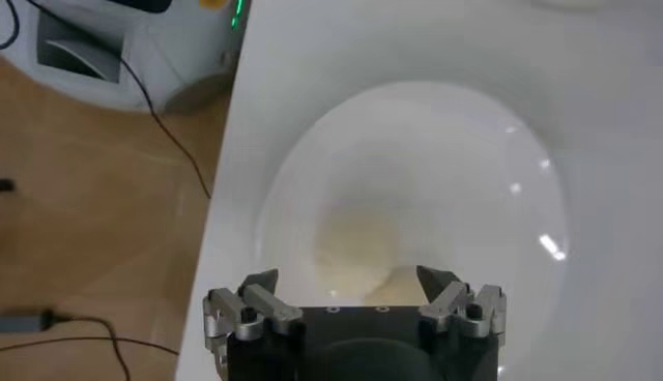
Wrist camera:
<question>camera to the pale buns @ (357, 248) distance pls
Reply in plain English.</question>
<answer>Depth: 33.2 cm.</answer>
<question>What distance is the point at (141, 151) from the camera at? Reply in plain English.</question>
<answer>That's 99.8 cm.</answer>
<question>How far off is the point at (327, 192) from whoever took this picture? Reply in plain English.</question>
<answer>I'd say 32.0 cm.</answer>
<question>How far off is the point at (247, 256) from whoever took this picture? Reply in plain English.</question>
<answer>I'd say 32.3 cm.</answer>
